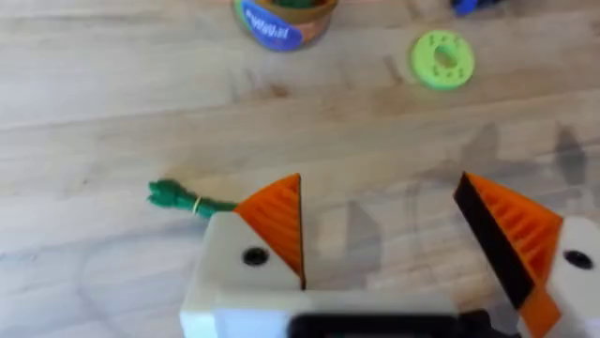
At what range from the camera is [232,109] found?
42.4 centimetres

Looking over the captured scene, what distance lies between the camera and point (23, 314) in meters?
0.350

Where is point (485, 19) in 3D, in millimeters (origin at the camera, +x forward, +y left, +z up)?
(529, -291, 237)

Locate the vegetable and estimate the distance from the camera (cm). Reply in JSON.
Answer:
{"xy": [179, 196], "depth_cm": 37.1}

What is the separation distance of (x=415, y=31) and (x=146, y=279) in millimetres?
484

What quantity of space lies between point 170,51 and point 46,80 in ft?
0.466

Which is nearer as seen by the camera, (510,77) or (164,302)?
(164,302)

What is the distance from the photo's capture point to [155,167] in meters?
0.395

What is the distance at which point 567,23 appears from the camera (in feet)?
1.835

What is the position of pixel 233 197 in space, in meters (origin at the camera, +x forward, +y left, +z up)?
(0.404, 0.075, -0.030)

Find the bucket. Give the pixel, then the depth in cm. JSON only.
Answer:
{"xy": [281, 19], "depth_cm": 37.5}

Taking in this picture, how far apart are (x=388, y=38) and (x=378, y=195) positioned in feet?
0.748

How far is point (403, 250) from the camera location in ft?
1.407

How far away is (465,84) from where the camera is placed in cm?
49.4

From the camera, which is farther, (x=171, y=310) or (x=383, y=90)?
(x=383, y=90)

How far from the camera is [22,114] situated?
38.1cm

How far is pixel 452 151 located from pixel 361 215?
0.161 metres

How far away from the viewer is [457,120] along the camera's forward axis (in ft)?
1.570

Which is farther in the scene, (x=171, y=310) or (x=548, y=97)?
(x=548, y=97)
